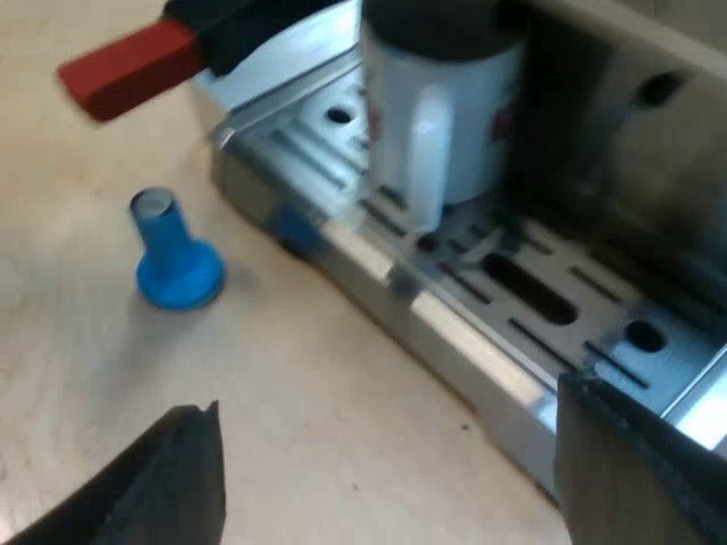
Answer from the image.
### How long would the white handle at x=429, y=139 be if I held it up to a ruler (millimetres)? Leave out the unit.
69

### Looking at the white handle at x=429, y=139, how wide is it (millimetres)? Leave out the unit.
18

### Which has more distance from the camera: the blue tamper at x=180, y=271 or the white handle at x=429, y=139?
blue tamper

